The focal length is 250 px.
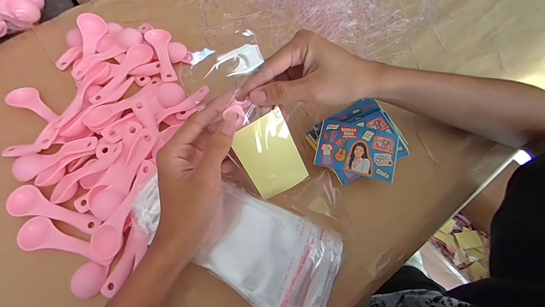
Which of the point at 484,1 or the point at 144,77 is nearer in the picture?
the point at 144,77

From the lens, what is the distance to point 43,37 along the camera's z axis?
39.6 cm

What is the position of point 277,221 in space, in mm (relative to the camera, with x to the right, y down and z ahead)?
(5, 71, 257)

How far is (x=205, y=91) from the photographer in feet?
1.078

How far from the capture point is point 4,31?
0.379 m

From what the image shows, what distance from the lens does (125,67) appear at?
35.5 cm

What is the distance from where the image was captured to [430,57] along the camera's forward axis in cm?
36.8

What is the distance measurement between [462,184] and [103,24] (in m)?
0.563

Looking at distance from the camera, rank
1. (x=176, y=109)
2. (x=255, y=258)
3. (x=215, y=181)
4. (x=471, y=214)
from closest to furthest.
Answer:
1. (x=215, y=181)
2. (x=255, y=258)
3. (x=176, y=109)
4. (x=471, y=214)

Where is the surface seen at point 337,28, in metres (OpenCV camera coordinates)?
(0.099, -0.191, 0.374)

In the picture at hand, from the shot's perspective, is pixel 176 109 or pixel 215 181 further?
pixel 176 109

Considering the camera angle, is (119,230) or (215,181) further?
(119,230)

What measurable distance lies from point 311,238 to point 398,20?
0.371 metres

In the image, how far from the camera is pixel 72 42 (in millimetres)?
384

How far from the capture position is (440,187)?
1.015 ft

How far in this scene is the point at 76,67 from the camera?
355mm

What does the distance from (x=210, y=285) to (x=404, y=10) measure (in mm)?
493

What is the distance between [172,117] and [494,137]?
41.7 cm

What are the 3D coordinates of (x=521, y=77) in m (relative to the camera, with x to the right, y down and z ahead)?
(0.373, -0.114, 0.368)

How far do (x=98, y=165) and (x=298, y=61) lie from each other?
0.861 feet

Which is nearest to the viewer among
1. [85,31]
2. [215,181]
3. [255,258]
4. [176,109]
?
[215,181]

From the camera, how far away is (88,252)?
0.271 metres

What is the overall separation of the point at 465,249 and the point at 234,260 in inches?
46.27
